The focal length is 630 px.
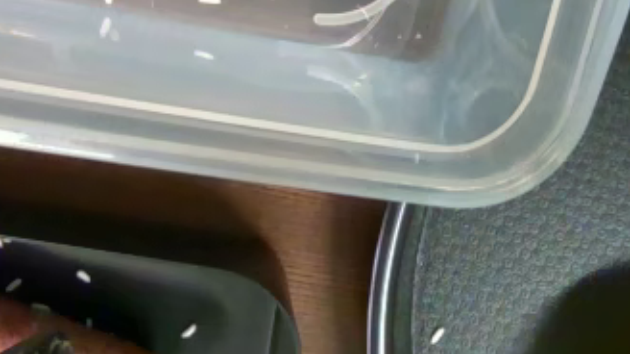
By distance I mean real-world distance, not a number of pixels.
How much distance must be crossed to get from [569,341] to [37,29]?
0.202m

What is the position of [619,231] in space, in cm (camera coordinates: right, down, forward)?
(10.4, 1.9, 20.3)

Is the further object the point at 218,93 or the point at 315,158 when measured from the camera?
the point at 218,93

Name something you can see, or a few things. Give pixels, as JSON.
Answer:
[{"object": "clear tub", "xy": [536, 139]}]

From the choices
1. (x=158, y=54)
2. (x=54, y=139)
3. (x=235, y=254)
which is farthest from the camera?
(x=235, y=254)

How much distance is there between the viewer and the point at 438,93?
19.0 cm

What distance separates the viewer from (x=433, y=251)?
0.207m

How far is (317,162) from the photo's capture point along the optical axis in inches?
4.10

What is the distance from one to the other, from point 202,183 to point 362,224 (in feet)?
0.176

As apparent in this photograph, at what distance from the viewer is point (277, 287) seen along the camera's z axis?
217mm

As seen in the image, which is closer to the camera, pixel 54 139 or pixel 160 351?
pixel 54 139

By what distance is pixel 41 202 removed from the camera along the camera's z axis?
0.213 m

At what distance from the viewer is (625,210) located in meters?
0.201

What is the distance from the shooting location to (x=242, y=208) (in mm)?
210

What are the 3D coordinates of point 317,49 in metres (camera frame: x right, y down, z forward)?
(0.001, -0.039, 0.191)

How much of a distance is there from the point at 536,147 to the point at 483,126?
0.041ft

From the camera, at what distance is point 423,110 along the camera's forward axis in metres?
0.190

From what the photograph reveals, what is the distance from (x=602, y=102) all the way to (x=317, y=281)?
0.365 feet
